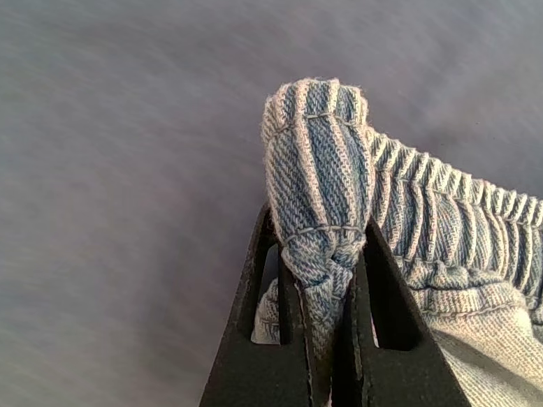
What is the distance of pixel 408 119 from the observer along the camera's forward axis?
7.58 inches

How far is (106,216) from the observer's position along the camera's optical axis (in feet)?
0.544

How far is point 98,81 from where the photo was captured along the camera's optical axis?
16.4 cm

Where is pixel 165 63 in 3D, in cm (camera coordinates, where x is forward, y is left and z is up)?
(17.0, 3.9, 5.2)

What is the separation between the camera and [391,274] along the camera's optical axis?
100 mm

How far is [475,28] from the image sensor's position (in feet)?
0.672

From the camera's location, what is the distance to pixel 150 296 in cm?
17.0

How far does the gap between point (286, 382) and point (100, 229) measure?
0.369 ft

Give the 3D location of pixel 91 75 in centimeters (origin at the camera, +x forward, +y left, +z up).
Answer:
(16.4, 6.4, 4.6)

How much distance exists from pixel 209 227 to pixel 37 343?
0.245ft

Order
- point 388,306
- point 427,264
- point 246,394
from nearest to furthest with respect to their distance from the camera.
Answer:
point 246,394
point 388,306
point 427,264

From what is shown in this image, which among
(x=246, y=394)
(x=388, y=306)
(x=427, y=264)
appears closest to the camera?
(x=246, y=394)

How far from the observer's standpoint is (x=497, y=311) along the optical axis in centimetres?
14.9

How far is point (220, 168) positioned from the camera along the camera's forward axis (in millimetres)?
175

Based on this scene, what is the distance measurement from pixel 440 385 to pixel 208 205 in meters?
0.116

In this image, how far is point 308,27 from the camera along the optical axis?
0.611 feet

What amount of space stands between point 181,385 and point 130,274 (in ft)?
0.156

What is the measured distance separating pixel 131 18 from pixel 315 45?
7.2cm

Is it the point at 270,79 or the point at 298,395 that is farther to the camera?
the point at 270,79

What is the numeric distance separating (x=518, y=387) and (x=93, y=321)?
0.498ft

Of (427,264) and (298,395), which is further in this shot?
(427,264)

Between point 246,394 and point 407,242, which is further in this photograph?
point 407,242

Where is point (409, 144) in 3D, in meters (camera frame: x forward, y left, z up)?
(0.192, -0.058, 0.025)
